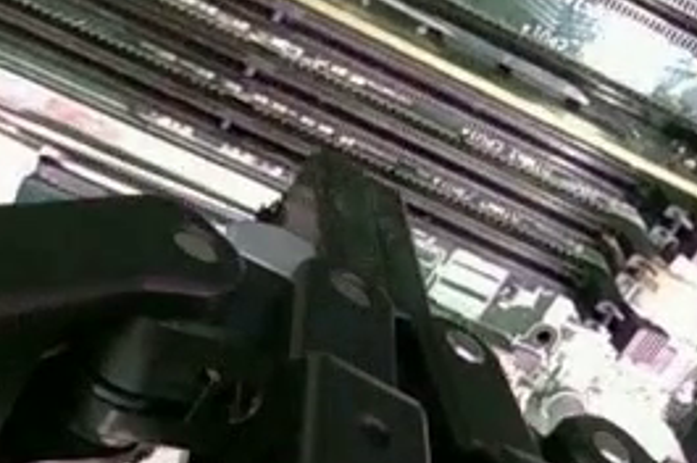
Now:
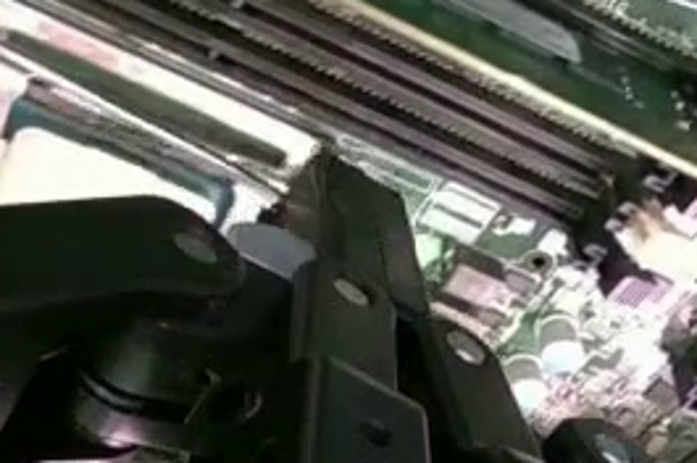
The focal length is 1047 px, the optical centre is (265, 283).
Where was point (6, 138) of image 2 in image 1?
hidden
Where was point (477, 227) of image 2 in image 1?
[482, 301]
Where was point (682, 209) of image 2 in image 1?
[690, 256]
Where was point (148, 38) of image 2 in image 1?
[160, 111]
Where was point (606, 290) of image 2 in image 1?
[619, 346]
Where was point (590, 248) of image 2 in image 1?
[601, 305]
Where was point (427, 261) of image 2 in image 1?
hidden
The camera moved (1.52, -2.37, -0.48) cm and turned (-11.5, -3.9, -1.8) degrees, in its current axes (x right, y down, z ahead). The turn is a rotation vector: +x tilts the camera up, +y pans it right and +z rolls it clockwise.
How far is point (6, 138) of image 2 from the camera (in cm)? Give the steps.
In image 1: hidden, so can't triangulate
Depth by eye ≈ 18.7 cm
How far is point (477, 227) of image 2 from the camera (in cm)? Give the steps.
In image 1: (482, 301)
Lens distortion: small
Corrected for the turn = (482, 301) rotated by (11.5, 3.9, 1.8) degrees = (565, 95)
Parallax in y = 95 − 227 = -132 px
Pixels from centre = 95 − 283 = -188 px
Depth = (focal length × move down − pixels from centre × move ahead) / parallax = (1047 × (-2.37) − (-188) × (-0.48)) / (-132) = (-2481.39 − 90.24) / (-132) = -2571.63 / (-132) = 19.5 cm
